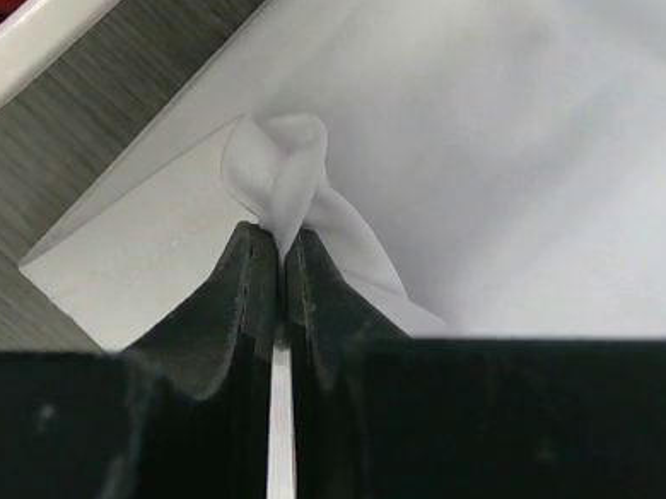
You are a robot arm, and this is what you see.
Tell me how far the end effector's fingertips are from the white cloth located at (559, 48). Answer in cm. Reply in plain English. 10.8cm from the fingertips.
